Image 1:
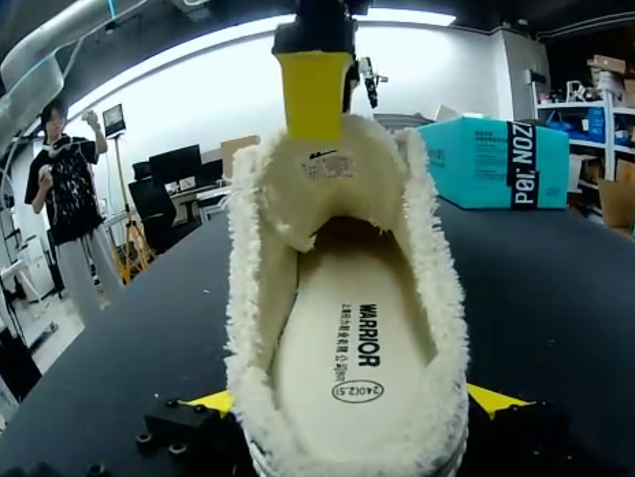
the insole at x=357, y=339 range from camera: 11 cm
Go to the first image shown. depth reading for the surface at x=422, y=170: 11 cm
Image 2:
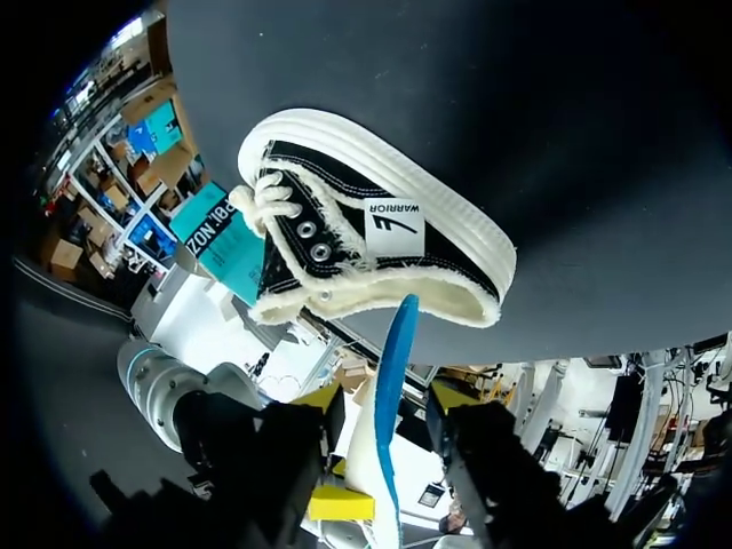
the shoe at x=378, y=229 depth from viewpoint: 13 cm
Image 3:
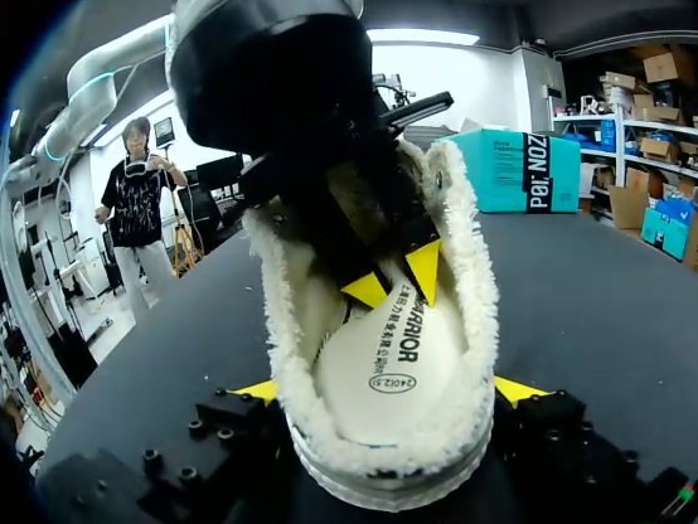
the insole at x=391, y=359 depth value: 9 cm
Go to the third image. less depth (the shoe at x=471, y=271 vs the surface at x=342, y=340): the shoe at x=471, y=271
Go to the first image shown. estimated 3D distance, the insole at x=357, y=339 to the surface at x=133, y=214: 322 cm
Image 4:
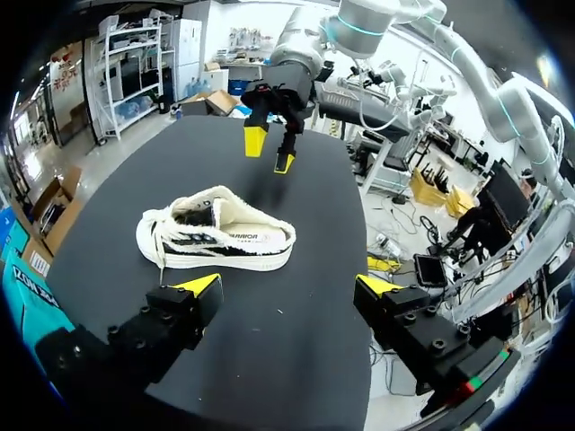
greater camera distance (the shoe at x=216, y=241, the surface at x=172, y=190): the surface at x=172, y=190
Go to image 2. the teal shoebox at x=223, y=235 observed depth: 40 cm
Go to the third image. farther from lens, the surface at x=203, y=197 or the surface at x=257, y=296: the surface at x=203, y=197
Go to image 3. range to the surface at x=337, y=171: 13 cm
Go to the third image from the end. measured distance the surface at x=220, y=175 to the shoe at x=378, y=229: 45 cm
